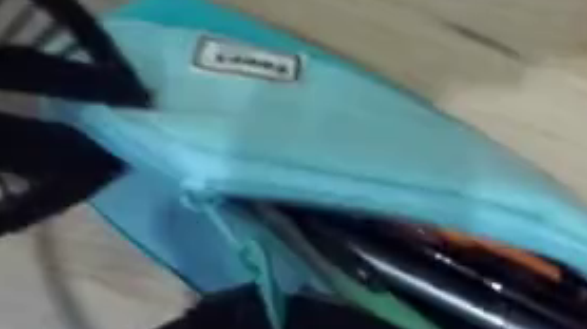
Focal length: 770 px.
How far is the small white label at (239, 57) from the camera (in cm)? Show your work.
True size ≈ 3.2 cm
Endpoints: (193, 51), (299, 66)
Size in pixels = √((299 − 193)² + (66 − 51)²) = 107 px
Distance from the camera = focal length × true size ÷ size in pixels = 770 × 3.2 ÷ 107 = 23.0 cm
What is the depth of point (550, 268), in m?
0.261
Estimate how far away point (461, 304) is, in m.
0.247
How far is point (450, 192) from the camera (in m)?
0.196
